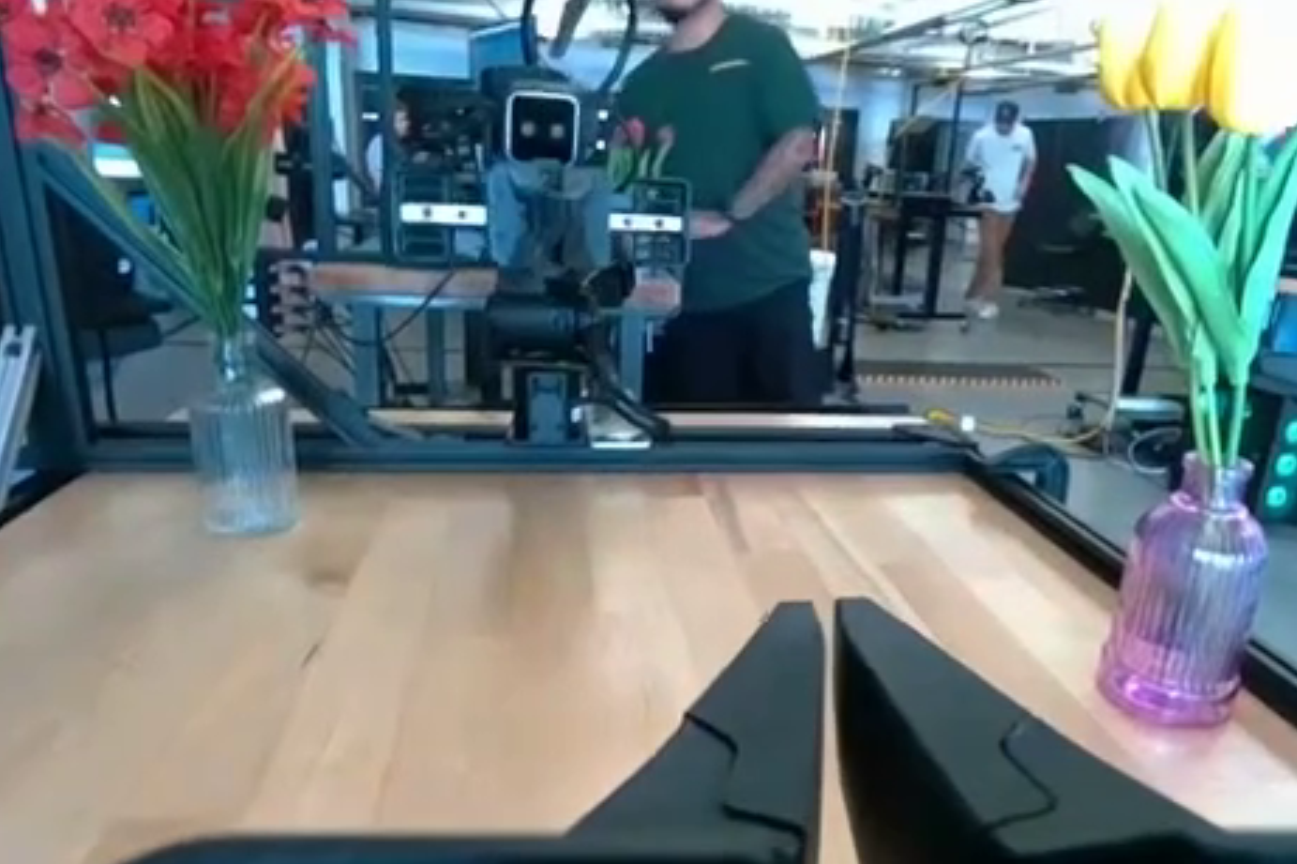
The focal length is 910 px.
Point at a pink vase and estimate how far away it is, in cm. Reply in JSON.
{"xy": [1188, 598], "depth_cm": 42.8}
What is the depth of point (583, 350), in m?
0.739
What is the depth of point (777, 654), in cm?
8.8
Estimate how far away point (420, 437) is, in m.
0.732
